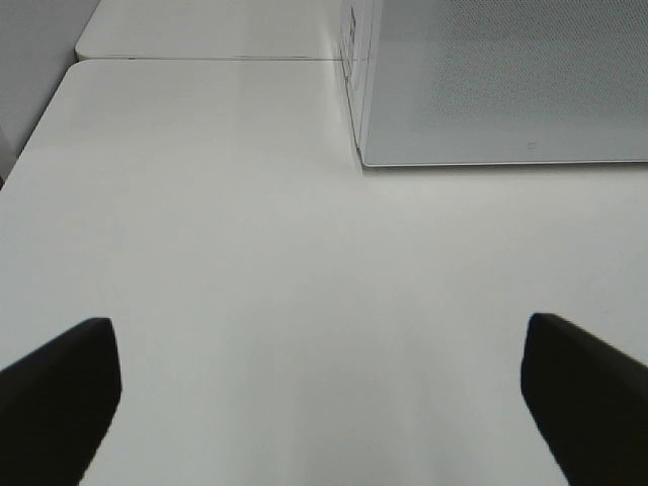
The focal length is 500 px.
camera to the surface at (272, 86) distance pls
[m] Roughly 0.542m from the viewpoint.
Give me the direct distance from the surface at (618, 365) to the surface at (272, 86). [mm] It's about 493mm.
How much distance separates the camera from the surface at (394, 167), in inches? The depth is 17.5in.
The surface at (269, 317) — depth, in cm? Maybe 34.3cm.
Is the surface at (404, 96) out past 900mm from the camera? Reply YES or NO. NO
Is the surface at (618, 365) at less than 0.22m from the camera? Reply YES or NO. YES
